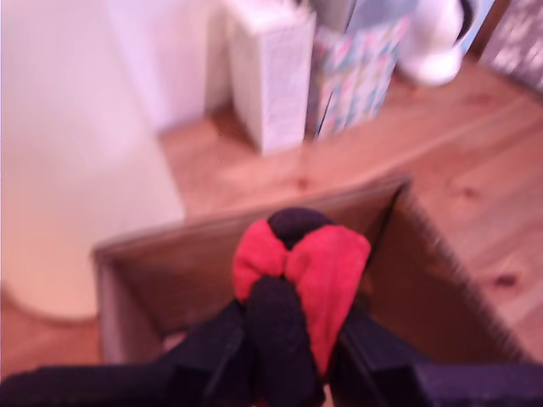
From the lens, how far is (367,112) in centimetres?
45.6

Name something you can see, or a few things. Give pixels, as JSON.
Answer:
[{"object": "footbag", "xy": [301, 271]}]

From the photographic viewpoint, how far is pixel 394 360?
0.08 m

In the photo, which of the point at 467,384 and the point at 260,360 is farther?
the point at 260,360

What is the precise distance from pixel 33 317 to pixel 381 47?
0.40 meters

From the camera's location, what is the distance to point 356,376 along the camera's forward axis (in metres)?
0.08

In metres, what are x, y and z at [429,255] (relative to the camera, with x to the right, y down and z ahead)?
(0.073, 0.023, 0.180)

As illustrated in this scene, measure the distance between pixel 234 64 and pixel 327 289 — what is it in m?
0.36

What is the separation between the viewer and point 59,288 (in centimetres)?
26.6

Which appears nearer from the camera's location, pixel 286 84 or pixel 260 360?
pixel 260 360

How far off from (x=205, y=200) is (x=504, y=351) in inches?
11.80

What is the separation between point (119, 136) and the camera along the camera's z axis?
219mm

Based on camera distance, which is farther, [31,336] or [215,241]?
[31,336]

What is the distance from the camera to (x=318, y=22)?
0.36 m

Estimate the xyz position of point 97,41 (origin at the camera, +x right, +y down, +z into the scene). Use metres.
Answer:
(-0.085, -0.080, 0.187)

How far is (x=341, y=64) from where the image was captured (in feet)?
1.22

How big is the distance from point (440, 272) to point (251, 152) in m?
0.30

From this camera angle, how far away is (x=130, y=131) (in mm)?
227
